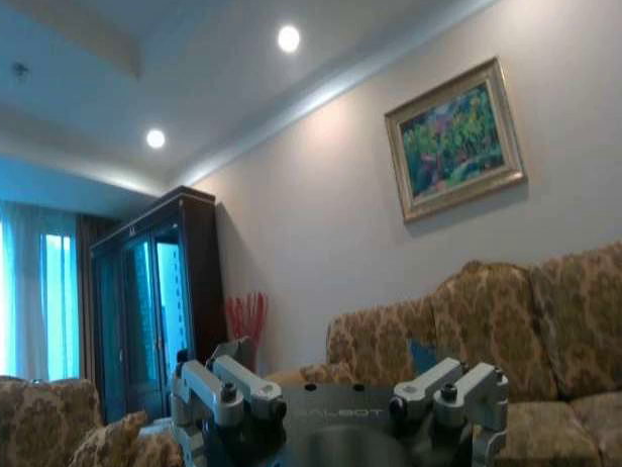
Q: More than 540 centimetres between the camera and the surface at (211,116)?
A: no
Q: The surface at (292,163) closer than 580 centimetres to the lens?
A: yes
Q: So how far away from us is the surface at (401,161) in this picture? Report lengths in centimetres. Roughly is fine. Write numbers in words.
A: two hundred forty-seven centimetres
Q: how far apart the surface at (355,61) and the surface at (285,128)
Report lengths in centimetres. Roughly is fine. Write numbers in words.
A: seventy-eight centimetres
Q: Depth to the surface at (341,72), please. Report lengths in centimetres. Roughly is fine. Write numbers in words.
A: two hundred eighty centimetres
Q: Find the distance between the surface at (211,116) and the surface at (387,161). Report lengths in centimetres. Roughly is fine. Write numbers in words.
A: one hundred sixty-six centimetres
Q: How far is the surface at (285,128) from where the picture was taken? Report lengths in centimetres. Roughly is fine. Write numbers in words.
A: three hundred six centimetres
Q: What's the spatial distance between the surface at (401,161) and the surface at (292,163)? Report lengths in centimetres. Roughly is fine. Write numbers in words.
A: ninety-nine centimetres
